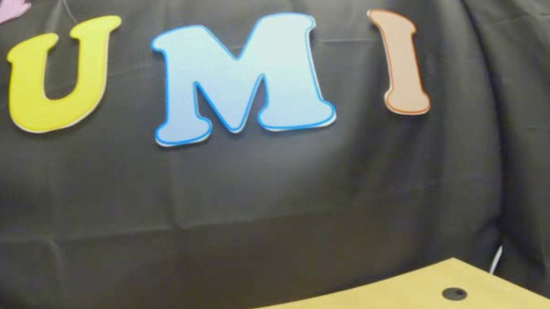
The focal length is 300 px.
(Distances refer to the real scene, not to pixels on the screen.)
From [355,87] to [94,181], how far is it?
651 millimetres

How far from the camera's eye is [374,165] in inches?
27.26

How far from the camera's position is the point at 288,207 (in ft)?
2.082

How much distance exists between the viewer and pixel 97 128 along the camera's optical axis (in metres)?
0.567

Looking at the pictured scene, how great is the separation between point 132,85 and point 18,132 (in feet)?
1.039

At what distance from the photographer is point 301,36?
0.680m

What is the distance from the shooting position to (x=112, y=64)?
589mm

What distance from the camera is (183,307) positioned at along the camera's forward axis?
0.565 m

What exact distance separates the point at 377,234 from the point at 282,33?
0.607 m

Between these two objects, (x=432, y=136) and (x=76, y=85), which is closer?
(x=76, y=85)

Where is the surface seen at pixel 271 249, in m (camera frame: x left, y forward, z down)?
(0.007, 0.617, 0.237)

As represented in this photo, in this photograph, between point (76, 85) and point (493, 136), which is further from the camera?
point (493, 136)

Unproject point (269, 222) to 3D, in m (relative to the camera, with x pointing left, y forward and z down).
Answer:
(0.012, 0.621, 0.166)

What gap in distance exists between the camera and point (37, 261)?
0.485 meters

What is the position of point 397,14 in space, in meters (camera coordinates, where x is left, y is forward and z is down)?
(-0.379, 0.776, -0.519)

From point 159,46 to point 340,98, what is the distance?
1.447 ft

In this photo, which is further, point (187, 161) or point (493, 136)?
point (493, 136)

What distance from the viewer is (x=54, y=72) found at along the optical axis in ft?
1.806

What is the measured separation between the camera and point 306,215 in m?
0.641

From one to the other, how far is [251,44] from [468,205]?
806 millimetres

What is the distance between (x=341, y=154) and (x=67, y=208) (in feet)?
2.111
